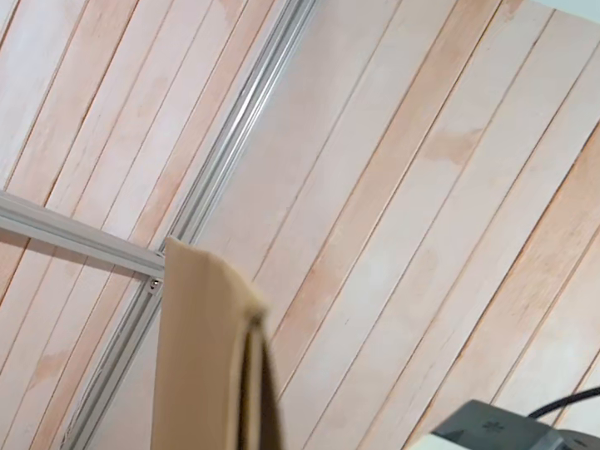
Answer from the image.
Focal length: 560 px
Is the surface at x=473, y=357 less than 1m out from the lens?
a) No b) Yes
b
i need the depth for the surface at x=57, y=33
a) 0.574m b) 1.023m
a
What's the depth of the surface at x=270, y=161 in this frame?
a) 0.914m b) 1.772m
a
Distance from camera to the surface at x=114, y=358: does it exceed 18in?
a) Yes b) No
a
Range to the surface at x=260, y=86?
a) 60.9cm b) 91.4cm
b
